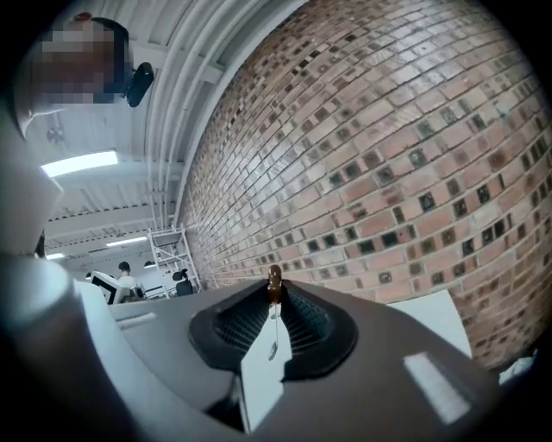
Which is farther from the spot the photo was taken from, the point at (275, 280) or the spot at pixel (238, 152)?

spot at pixel (238, 152)

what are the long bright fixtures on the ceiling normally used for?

lighting up the room

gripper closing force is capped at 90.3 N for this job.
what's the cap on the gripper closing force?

the gripper closing force is capped at 90.3 N.

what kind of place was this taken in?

an indoor room with a brick wall

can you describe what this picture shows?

a fisheye view over a grey surface with a black ribbed shape and a small brown object in the middle, a brick wall on the right, and people and ceiling lights on the left.

